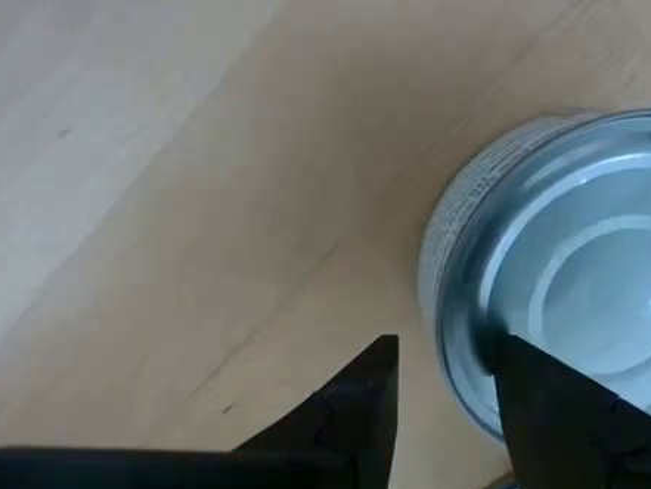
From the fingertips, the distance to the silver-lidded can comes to 4.9cm.
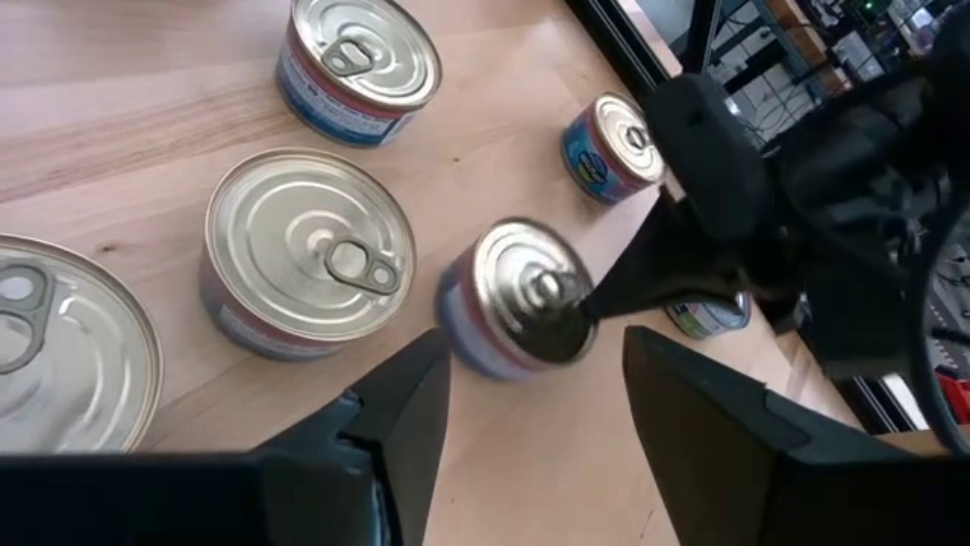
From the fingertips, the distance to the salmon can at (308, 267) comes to 12.1cm.
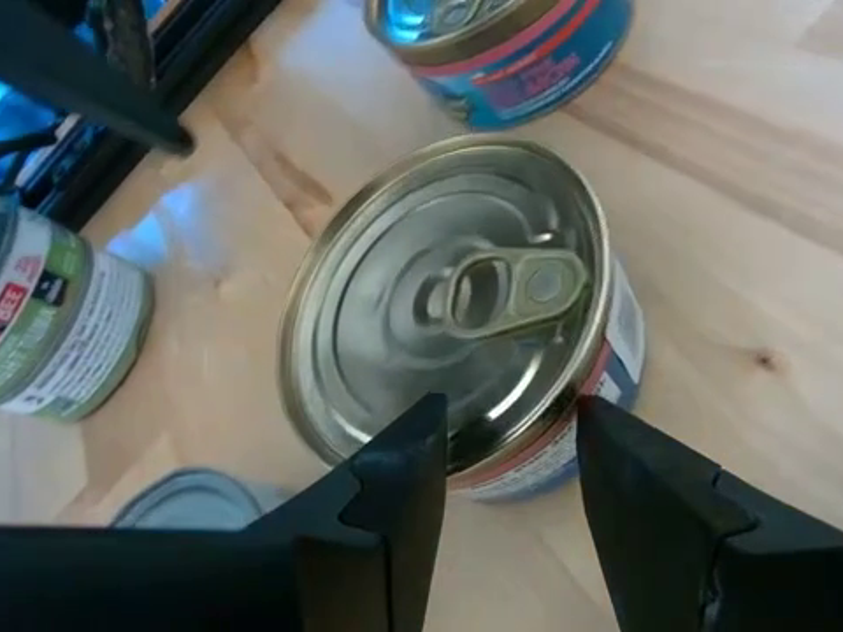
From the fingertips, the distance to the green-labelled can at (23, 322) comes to 21.4cm.
